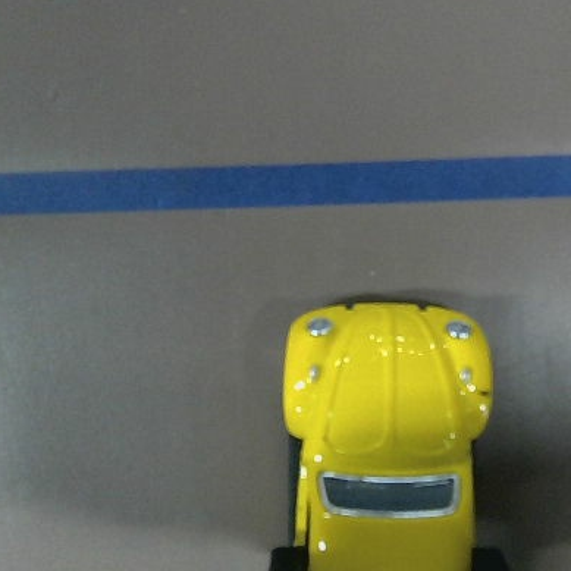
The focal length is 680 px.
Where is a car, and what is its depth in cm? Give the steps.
Position in the image: (388, 455)
Edges: (295, 495), (473, 495)
Size in pixels = 473 - 295 = 178 px
Real size ≈ 3.9 cm
Distance from the camera = focal length * real size / size in pixels = 680 * 3.9 / 178 = 14.9 cm
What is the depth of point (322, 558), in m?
0.142
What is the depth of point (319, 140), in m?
0.167
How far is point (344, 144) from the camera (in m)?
0.167
